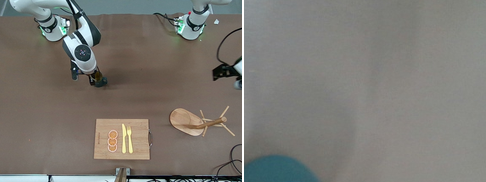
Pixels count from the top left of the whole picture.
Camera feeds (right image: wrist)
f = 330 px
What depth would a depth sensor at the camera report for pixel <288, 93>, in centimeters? Roughly 25.0 cm.
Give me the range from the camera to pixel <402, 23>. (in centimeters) Roughly 28.2 cm.
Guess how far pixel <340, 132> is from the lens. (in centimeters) Roughly 26.5 cm.
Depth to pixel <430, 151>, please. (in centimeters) Roughly 29.2 cm.
